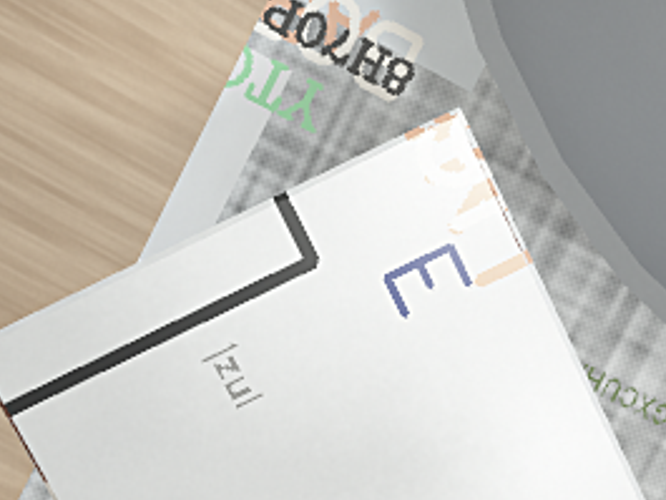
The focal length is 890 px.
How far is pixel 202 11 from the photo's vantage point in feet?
0.523

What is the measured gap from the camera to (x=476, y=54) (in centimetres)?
15.6

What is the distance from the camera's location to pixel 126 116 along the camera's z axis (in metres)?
0.161

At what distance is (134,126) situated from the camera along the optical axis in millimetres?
161

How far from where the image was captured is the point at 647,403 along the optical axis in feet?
0.520
